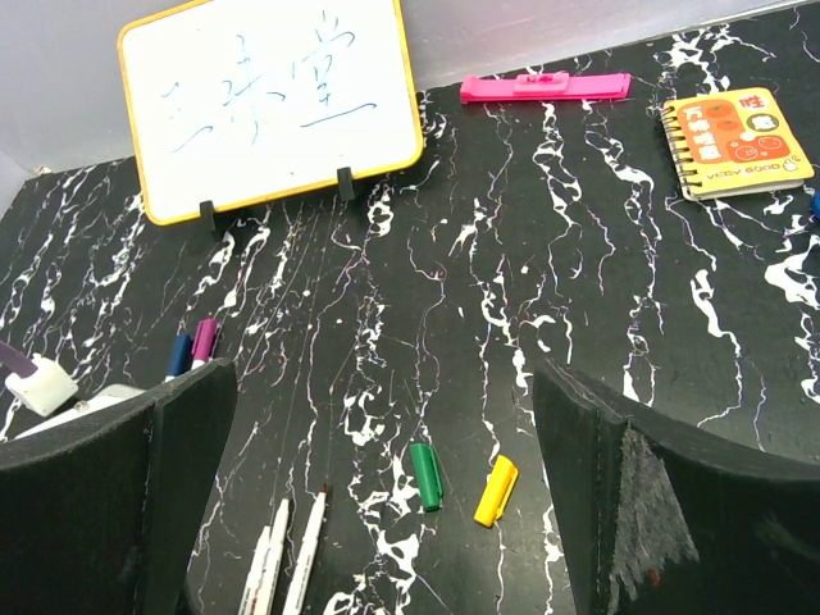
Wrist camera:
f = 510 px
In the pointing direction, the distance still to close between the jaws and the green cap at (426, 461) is 51 mm.
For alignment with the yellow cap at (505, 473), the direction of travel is right.
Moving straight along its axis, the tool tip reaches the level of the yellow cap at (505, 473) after 36 mm.
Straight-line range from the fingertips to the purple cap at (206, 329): 341 mm.
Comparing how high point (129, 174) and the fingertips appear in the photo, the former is higher.
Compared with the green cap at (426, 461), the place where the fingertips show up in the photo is higher.
